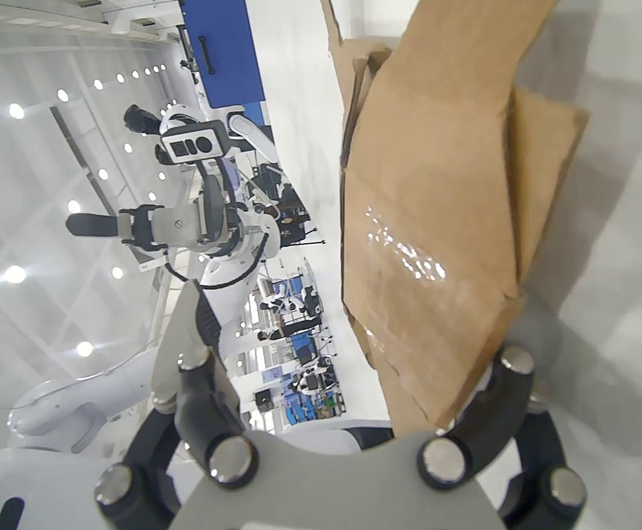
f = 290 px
the spot at <52, 325> camera range:
439.4 centimeters
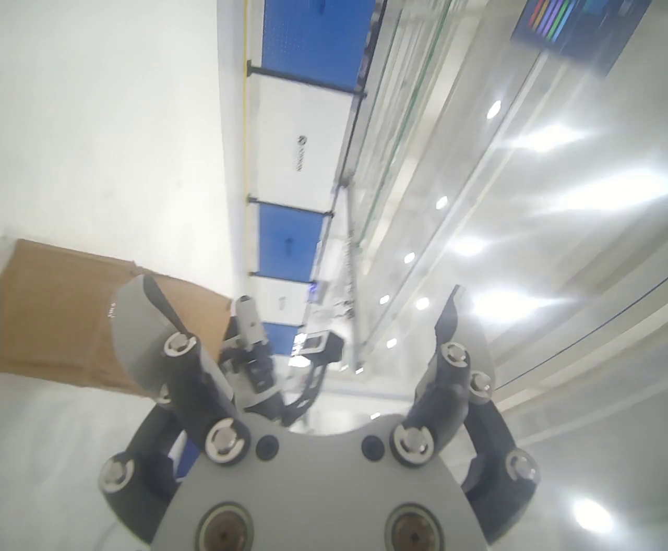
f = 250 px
the spot at <391, 376> camera range:
646.5 centimeters
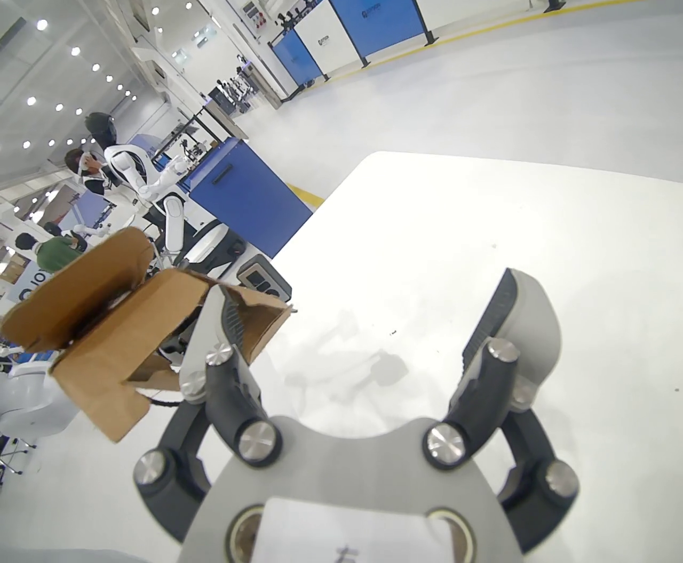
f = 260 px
the spot at <147, 175> camera range:
204.0 centimeters
